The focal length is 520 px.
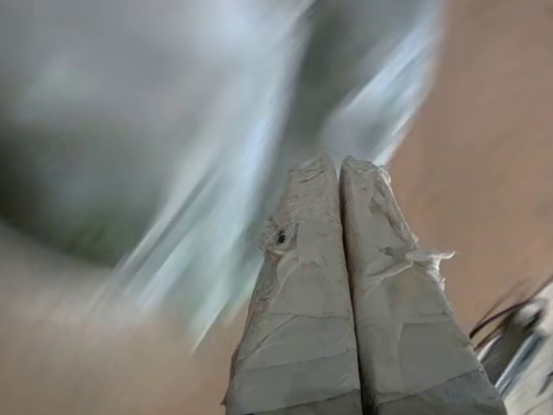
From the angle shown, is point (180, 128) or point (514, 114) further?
point (514, 114)

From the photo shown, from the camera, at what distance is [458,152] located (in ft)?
2.38

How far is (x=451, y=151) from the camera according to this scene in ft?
2.34

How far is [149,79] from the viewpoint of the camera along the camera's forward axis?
468 mm

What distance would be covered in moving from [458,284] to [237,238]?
18.52 inches

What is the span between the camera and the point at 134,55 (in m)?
0.45

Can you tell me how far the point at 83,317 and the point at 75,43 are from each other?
0.28 m

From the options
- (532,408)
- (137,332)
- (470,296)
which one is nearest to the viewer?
(137,332)

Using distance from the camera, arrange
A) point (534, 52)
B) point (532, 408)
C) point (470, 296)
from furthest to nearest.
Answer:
point (532, 408), point (470, 296), point (534, 52)

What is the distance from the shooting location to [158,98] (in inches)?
18.90

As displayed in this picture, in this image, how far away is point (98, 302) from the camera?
1.803 feet

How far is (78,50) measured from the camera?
42.7 cm

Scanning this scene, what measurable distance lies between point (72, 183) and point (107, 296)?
14.0 cm

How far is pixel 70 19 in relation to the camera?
1.356 ft

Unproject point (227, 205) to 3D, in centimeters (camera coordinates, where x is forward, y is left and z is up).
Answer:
(57.8, 5.5, 0.2)

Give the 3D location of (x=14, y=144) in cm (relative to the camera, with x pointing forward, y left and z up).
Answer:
(43.6, 22.1, 5.3)

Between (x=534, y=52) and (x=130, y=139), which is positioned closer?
(x=130, y=139)

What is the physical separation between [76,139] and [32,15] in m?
0.11

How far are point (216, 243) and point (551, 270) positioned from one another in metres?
0.80

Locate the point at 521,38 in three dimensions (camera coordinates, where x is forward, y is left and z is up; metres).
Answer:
(0.687, -0.334, 0.230)

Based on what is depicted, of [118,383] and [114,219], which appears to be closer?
[114,219]

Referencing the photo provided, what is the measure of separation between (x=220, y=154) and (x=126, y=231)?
0.12m

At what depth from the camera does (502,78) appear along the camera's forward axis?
27.63 inches
